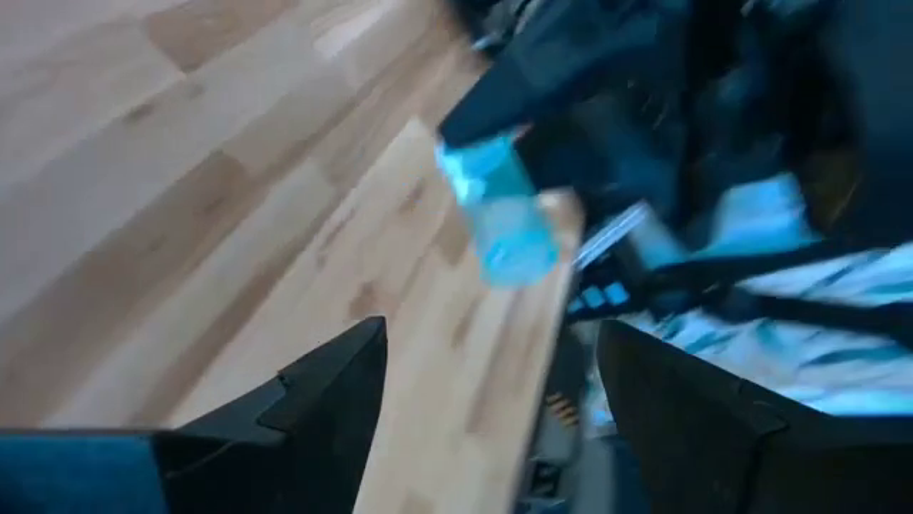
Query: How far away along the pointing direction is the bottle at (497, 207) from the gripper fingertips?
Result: Estimated 0.095m.
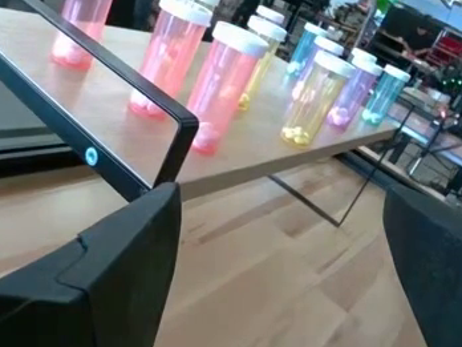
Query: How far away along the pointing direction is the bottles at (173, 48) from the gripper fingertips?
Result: Estimated 0.115m.
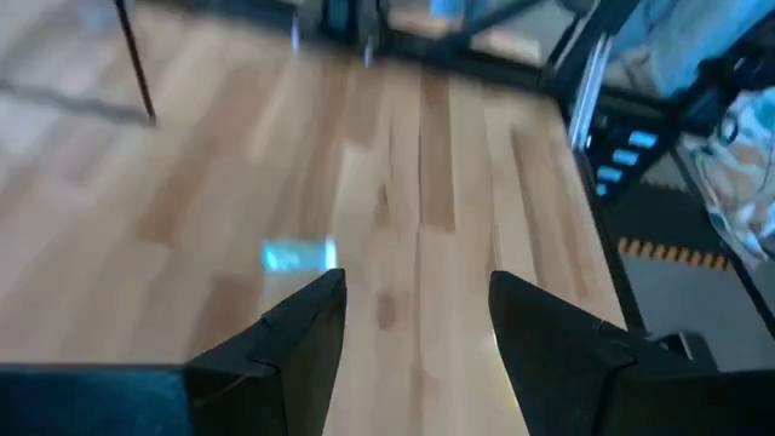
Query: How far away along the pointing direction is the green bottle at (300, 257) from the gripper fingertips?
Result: Estimated 0.232m.
